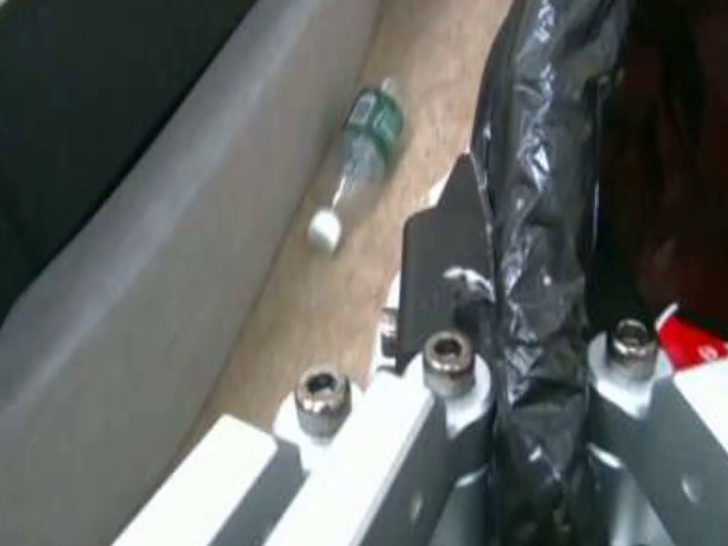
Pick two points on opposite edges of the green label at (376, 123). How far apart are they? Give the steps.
True span: about 5.4 cm
Endpoints: (350, 110), (399, 134)
Apparent span = sqrt((399 - 350)^2 + (134 - 110)^2) = 55 px
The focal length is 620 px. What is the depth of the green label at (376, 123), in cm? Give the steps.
Depth = focal length * true span / apparent span = 620 * 5.4 / 55 = 60.9 cm
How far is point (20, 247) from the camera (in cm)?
33.6
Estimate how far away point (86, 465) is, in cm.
39.2
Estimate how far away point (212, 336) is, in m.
0.495
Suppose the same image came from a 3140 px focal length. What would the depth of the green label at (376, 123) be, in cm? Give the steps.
Depth = focal length * true span / apparent span = 3140 * 5.4 / 55 = 308.3 cm
